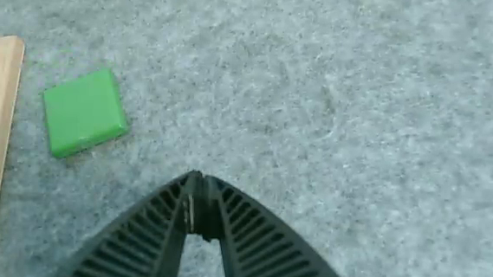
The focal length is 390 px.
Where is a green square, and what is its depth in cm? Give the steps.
Location: (86, 117)
Endpoints: (47, 125), (119, 99)
Span in pixels = √((119 − 47)² + (125 − 99)²) = 77 px
Actual span ≈ 3.5 cm
Distance from the camera = focal length × actual span ÷ span in pixels = 390 × 3.5 ÷ 77 = 17.7 cm
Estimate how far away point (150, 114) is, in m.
0.188
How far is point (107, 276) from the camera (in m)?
0.083
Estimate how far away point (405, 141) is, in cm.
16.6
